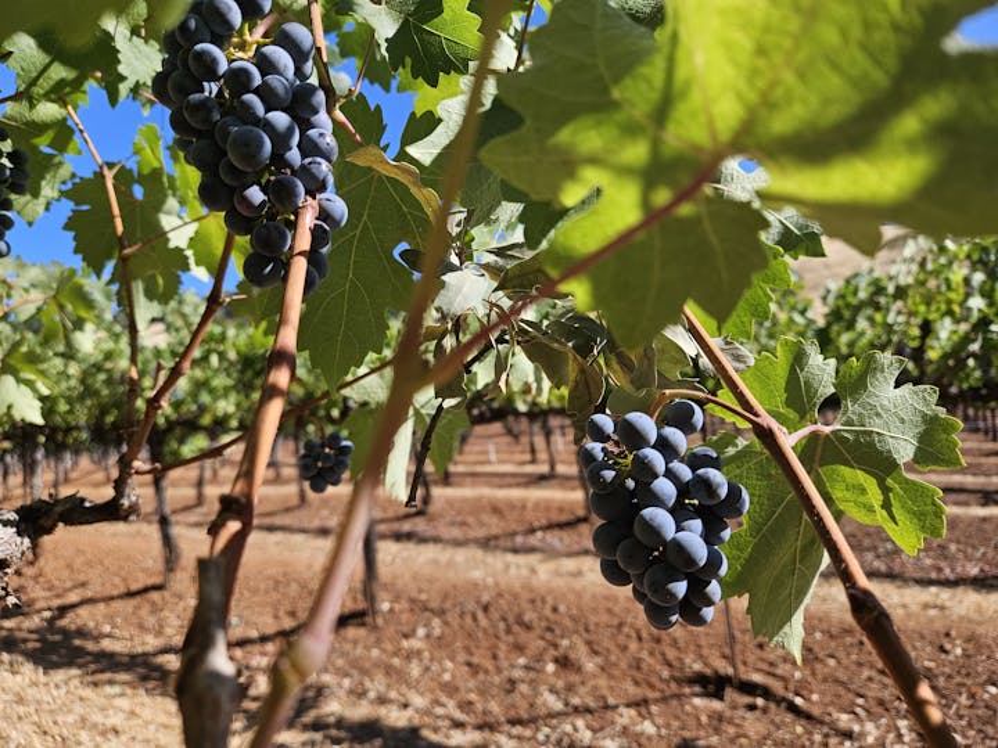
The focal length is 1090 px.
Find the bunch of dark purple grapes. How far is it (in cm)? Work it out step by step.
Pixel: (660, 511)
Edge pixels: (638, 412), (690, 625)
Size in the image = √((690 − 638)² + (625 − 412)²) = 219 px
True size ≈ 10.5 cm
Distance from the camera = focal length × true size / size in the image = 1090 × 10.5 / 219 = 52.3 cm
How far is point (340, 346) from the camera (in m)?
0.620
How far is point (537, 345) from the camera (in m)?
0.561
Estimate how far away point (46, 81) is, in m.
0.704
